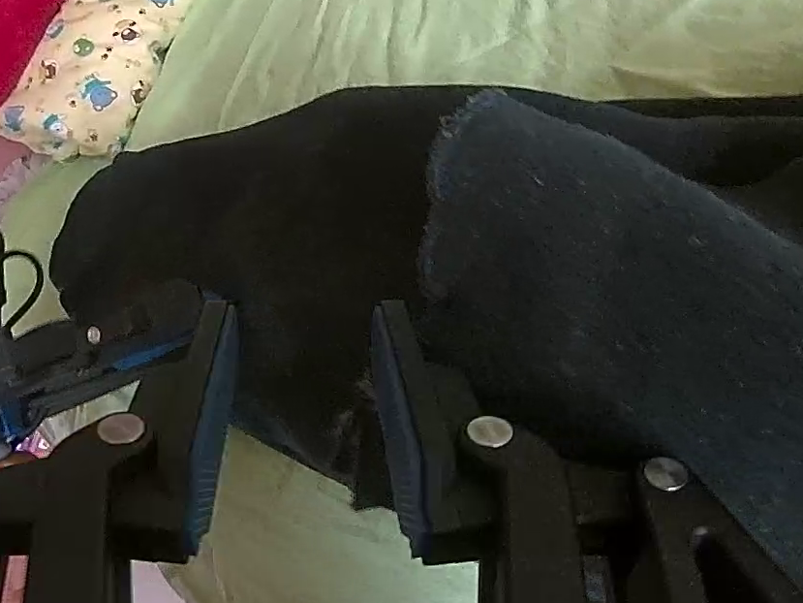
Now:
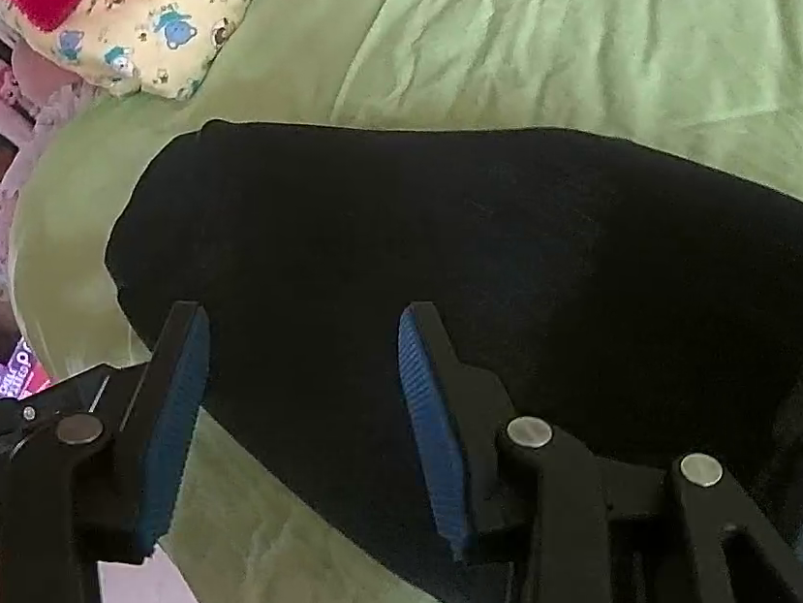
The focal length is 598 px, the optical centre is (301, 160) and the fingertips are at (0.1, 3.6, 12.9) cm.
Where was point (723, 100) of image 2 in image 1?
[468, 46]
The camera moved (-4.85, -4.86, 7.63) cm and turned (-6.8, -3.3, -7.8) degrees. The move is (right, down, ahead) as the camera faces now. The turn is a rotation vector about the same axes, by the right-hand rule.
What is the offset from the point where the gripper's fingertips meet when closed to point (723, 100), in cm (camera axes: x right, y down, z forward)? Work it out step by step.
Same point in image 1: (468, 46)
Lens distortion: too large to triangulate
Depth ≈ 16.7 cm
Right of the camera ≈ 14.5 cm
Down from the camera ≈ -2.1 cm
From the fingertips = (right, down, depth) - fingertips = (14.5, -2.1, 16.7) - (0.1, 3.6, 12.9) = (14.4, -5.7, 3.8) cm
Between the fingers? no
